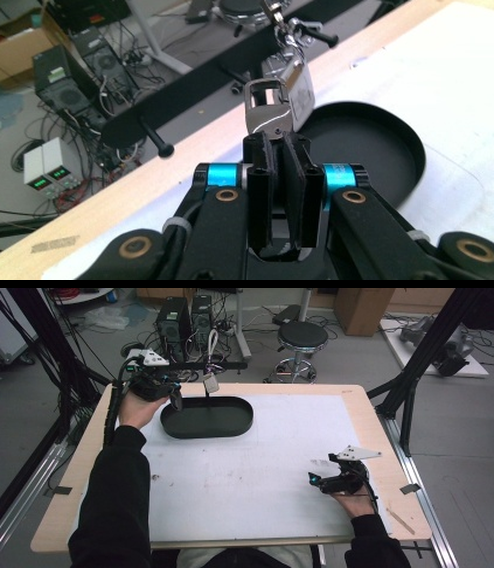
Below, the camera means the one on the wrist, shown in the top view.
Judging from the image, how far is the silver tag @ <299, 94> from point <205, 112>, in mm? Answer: about 1185 millimetres
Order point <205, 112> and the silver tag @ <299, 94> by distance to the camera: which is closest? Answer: the silver tag @ <299, 94>
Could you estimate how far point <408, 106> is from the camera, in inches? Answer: about 14.1 inches
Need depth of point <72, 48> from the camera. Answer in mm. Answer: about 1546 millimetres
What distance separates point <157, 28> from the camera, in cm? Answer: about 204.3 centimetres
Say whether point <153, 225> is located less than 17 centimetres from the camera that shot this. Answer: no
